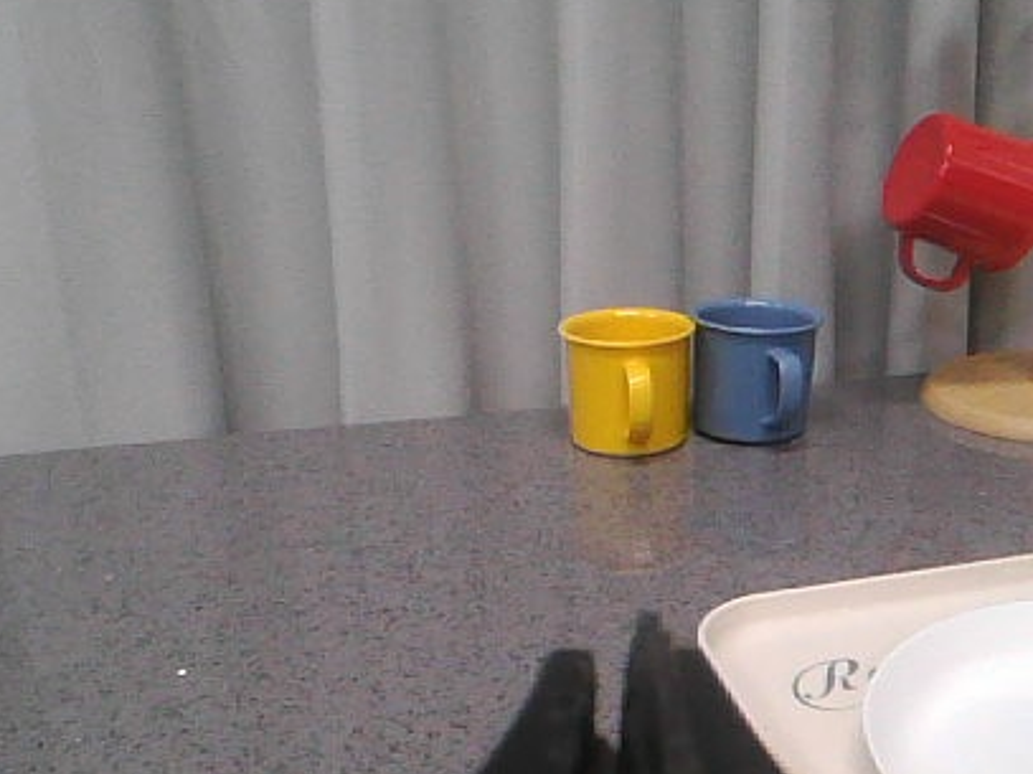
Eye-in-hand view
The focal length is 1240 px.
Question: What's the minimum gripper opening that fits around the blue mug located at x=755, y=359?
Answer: ~6.9 cm

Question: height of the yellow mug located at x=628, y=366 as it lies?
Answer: ~6.9 cm

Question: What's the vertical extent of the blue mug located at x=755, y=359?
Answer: ~6.8 cm

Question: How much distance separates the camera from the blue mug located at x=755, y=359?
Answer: ~68.9 cm

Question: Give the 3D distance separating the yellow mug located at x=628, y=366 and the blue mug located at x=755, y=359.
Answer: ~7.4 cm

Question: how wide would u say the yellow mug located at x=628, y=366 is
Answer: ~6.7 cm

